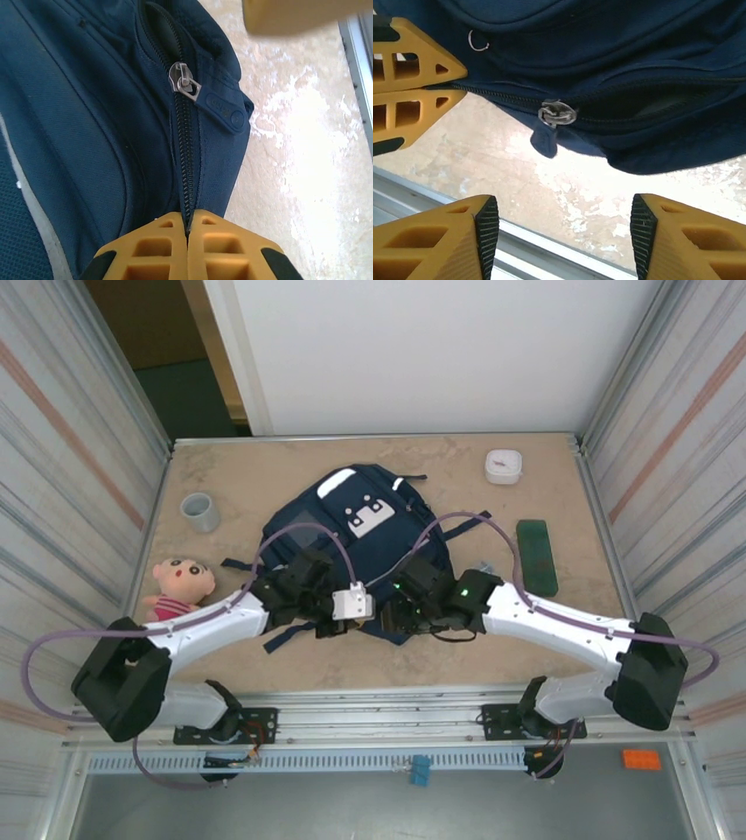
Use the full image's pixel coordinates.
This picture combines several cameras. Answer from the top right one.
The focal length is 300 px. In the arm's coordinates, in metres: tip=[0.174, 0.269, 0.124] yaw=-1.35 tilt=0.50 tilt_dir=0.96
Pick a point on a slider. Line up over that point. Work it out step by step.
Slider: pixel (556, 114)
Spot straight below the gripper: (625, 135)
Gap right in the picture ≈ -0.013 m
Gap up in the picture ≈ 0.025 m
Picture right, in the arm's axes = (cos(yaw), sin(yaw)) = (cos(-1.35), sin(-1.35)) = (0.219, -0.976)
Picture up, in the arm's axes = (-sin(yaw), cos(yaw)) = (0.976, 0.219)
Move = gap right × picture right + gap up × picture up = -0.013 × (0.219, -0.976) + 0.025 × (0.976, 0.219) = (0.022, 0.018) m
New position = tip + move = (0.174, 0.269) + (0.022, 0.018) = (0.196, 0.287) m
Distance to move = √(0.022² + 0.018²) = 0.028 m
Lined up already (within 0.02 m)? 0.028 ≥ 0.02, so no
